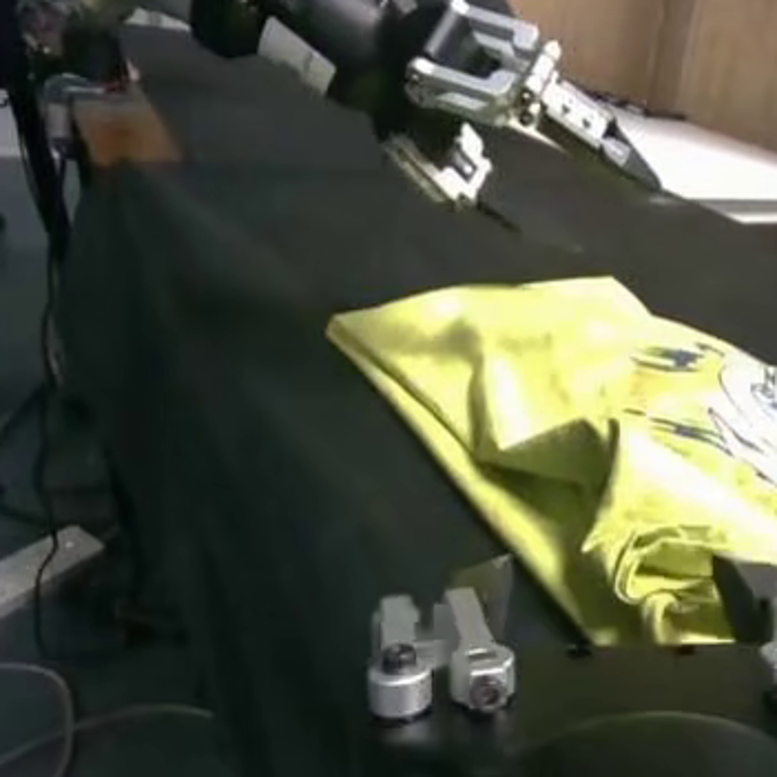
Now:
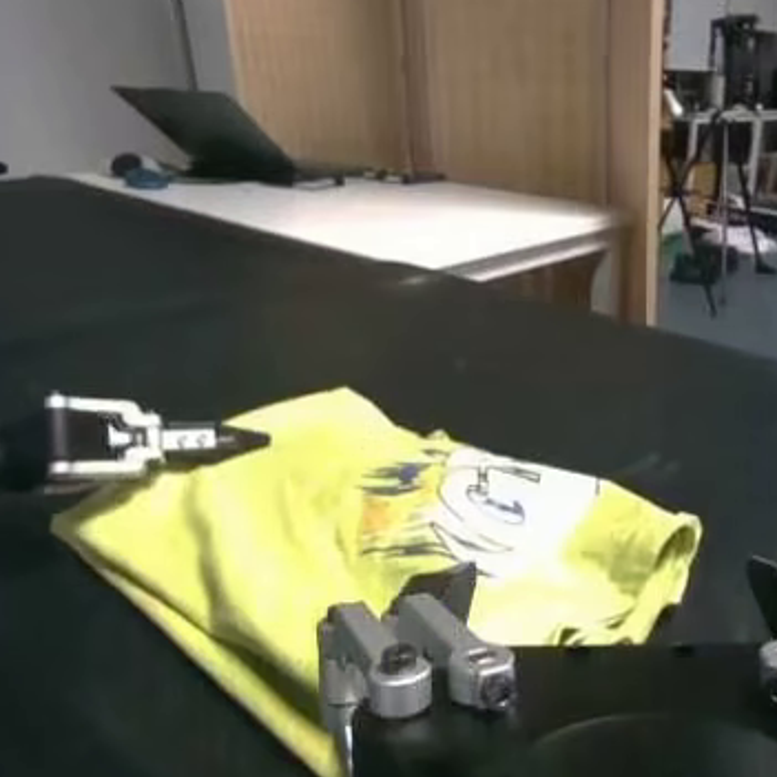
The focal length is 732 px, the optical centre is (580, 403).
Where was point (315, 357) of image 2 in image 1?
[562, 250]
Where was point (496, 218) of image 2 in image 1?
[739, 165]
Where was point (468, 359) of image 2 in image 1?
[717, 282]
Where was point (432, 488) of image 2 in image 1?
[713, 374]
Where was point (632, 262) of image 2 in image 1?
out of view
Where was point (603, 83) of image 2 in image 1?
out of view
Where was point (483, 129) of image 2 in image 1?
[737, 78]
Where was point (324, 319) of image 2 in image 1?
[571, 214]
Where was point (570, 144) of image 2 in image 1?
out of view
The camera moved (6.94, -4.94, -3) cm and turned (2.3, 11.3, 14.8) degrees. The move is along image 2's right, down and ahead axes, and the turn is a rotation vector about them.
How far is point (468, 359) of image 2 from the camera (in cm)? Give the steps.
In image 1: (717, 282)
Lens distortion: small
With the camera's turn undone = (717, 282) rotated by (-2.3, -11.3, -14.8) degrees = (541, 301)
Parallax in x = 541 - 468 = 73 px
Pixels from centre = 541 - 580 = -39 px
Depth = (focal length * move right - pixels from centre * move ahead) / parallax = (732 * 6.94 - (-39) * (-3)) / 73 = (5080.08 - 117) / 73 = 4963.08 / 73 = 68.0 cm
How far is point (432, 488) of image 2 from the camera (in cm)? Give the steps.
In image 1: (713, 374)
Lens distortion: small
With the camera's turn undone = (713, 374) rotated by (-2.3, -11.3, -14.8) degrees = (561, 389)
Parallax in x = 561 - 432 = 129 px
Pixels from centre = 561 - 580 = -19 px
Depth = (focal length * move right - pixels from centre * move ahead) / parallax = (732 * 6.94 - (-19) * (-3)) / 129 = (5080.08 - 57) / 129 = 5023.08 / 129 = 38.9 cm
